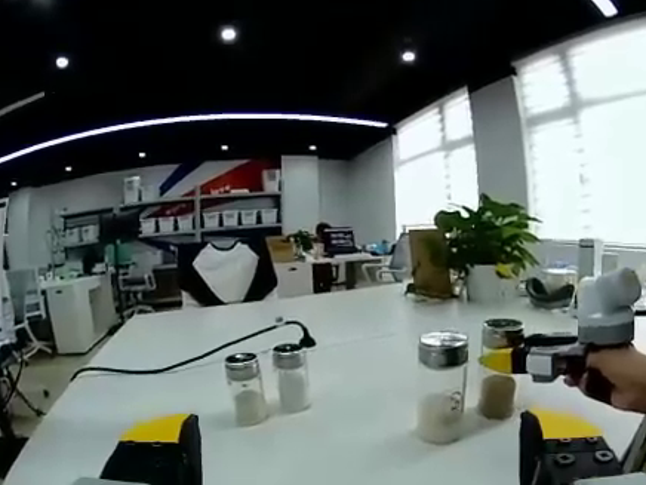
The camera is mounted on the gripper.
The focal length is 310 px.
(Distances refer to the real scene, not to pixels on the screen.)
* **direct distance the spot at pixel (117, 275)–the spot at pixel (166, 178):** 2.48 metres
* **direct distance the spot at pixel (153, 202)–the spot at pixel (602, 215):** 5.85 metres
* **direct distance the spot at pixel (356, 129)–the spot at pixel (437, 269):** 4.79 metres
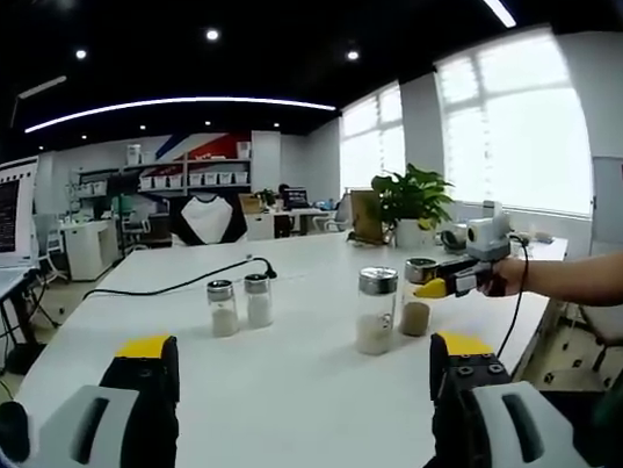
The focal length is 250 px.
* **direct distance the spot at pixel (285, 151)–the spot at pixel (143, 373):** 5.87 metres
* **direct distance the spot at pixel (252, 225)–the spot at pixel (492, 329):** 2.82 metres
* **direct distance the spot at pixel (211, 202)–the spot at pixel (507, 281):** 1.42 metres
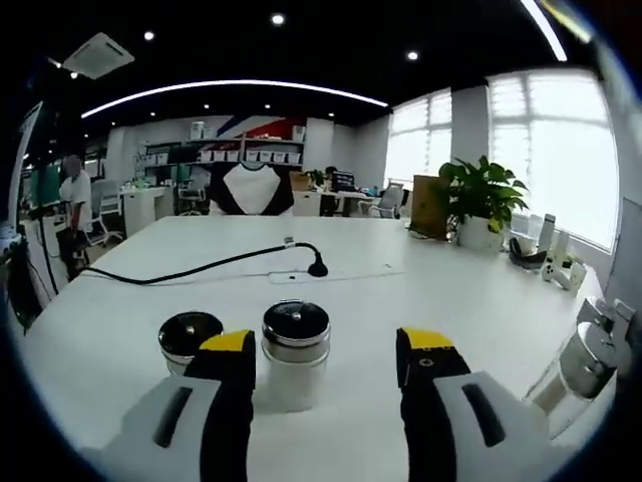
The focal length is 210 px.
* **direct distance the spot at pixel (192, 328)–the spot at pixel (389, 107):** 4.76 metres
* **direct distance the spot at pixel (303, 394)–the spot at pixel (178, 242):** 0.52 metres
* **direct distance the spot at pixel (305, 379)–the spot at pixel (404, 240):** 0.65 metres
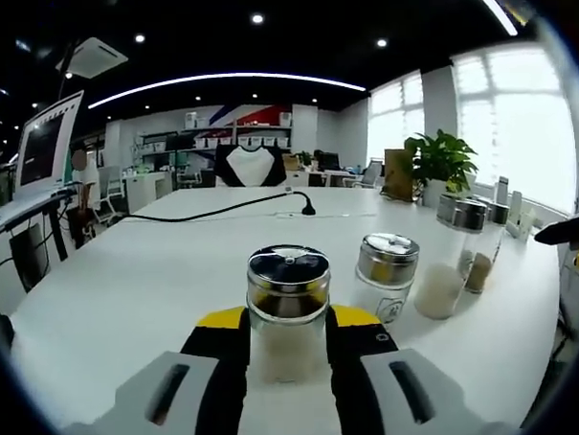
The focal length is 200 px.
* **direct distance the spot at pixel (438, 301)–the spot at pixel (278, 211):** 0.46 metres
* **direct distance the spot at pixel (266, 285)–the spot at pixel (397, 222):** 0.51 metres
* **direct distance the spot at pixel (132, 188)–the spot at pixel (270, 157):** 2.60 metres
